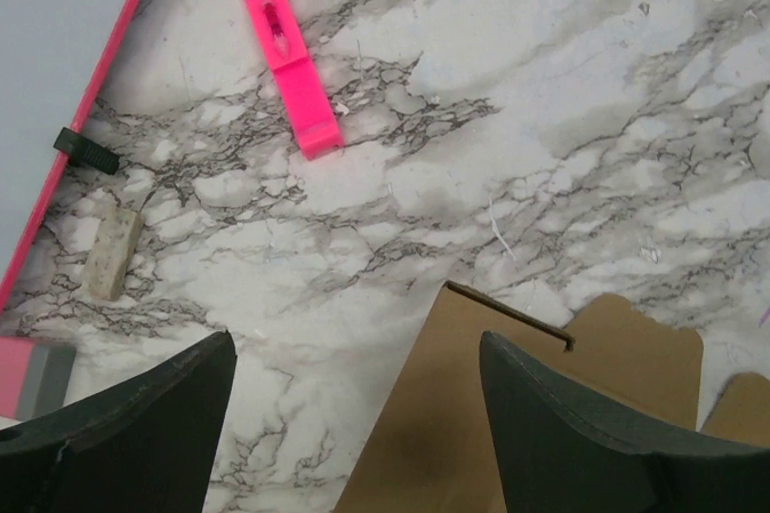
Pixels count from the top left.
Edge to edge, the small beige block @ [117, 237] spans 0.022 metres.
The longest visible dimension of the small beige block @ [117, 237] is 0.054 metres.
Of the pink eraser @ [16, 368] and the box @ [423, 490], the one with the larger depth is the pink eraser.
